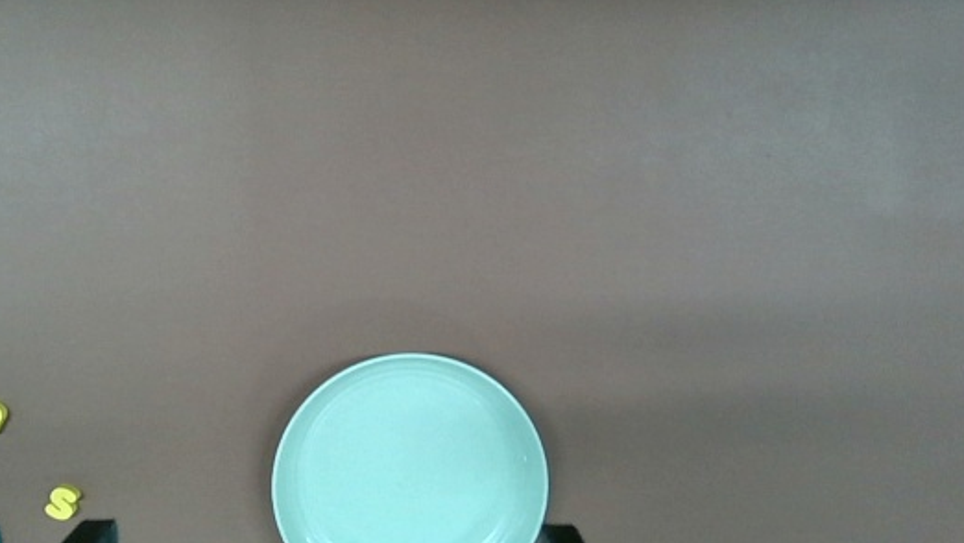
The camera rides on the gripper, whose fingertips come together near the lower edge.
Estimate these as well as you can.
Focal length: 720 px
**Question:** From the wrist camera view, how far is the blue plate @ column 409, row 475 from the fingertips (centimetres)? Round it.
**Answer:** about 38 centimetres

